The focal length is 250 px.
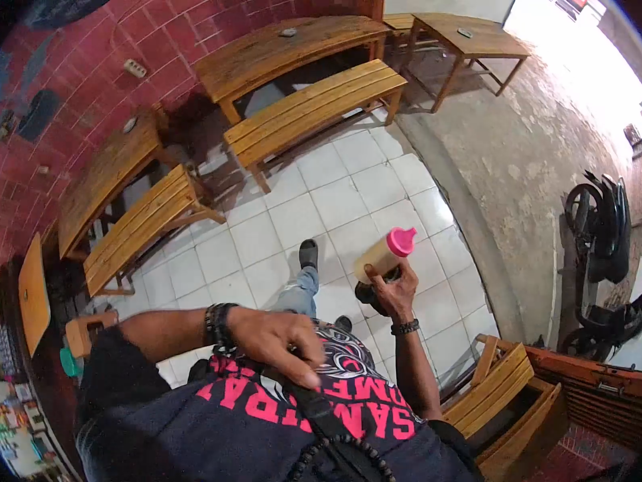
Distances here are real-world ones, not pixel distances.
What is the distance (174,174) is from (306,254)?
920 mm

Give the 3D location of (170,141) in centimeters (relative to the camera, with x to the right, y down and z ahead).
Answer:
(-110.7, -74.4, 146.7)

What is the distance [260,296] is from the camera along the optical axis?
4.880 ft

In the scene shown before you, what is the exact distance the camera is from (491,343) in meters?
1.03

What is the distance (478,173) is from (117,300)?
307.4 cm

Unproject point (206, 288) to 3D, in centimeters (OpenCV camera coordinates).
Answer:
(-79.8, 32.2, 156.7)

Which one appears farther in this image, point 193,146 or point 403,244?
point 193,146

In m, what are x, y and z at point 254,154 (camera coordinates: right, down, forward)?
(-0.355, -0.465, 1.231)

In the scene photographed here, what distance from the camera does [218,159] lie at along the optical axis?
1.76 meters

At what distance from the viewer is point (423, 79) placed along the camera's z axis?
1580mm

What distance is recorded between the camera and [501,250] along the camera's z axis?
1.45 meters

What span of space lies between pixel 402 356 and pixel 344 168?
4.366 feet

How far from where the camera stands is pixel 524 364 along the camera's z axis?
837 mm

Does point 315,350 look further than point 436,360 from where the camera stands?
No

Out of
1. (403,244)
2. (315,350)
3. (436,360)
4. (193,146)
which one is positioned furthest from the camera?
(193,146)

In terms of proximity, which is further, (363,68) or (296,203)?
(296,203)

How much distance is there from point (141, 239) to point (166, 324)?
135.3 centimetres

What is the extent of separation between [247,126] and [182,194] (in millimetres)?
522

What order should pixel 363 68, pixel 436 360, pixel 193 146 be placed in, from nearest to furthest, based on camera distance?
pixel 363 68 → pixel 436 360 → pixel 193 146

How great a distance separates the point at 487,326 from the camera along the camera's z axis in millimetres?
1291

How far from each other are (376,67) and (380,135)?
0.54m

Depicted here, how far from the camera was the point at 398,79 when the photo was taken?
1217 millimetres

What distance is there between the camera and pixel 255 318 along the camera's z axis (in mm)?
270
